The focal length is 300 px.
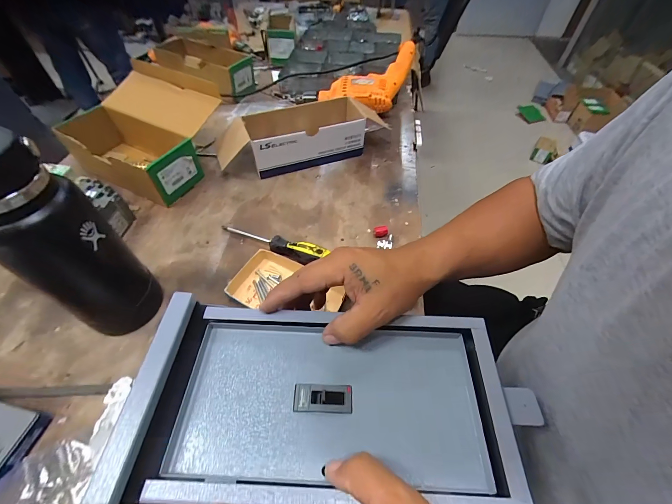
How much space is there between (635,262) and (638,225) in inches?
1.00

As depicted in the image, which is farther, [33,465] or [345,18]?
[345,18]

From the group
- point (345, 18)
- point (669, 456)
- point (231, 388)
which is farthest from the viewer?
point (345, 18)

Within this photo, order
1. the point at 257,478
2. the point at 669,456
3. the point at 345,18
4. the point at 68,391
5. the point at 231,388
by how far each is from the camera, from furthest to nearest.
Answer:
the point at 345,18, the point at 68,391, the point at 231,388, the point at 257,478, the point at 669,456

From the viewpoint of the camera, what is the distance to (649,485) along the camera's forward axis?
0.190 metres

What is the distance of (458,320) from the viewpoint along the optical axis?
295 millimetres

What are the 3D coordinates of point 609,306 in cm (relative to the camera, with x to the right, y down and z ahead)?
(19.9, 4.0, 22.0)

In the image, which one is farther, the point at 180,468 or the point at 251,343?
the point at 251,343

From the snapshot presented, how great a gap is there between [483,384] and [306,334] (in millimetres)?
169

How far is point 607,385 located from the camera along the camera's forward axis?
21.9cm

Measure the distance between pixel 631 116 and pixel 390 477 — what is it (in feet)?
1.096

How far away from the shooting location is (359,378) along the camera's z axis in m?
0.277

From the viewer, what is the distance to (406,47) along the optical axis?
0.739m

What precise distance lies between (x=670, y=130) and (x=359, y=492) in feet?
1.049

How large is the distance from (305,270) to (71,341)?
13.39 inches

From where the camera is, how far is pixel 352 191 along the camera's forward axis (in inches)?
22.24

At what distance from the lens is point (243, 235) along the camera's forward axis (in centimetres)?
48.8

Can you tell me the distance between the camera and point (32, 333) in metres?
0.386

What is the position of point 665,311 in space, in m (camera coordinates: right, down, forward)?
(0.199, 0.036, 0.183)

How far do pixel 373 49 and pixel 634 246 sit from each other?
0.890m

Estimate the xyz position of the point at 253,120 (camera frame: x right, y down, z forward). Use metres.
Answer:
(-0.157, -0.250, 0.577)

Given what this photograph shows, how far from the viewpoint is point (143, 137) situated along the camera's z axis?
58.9 centimetres

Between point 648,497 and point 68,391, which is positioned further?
point 68,391
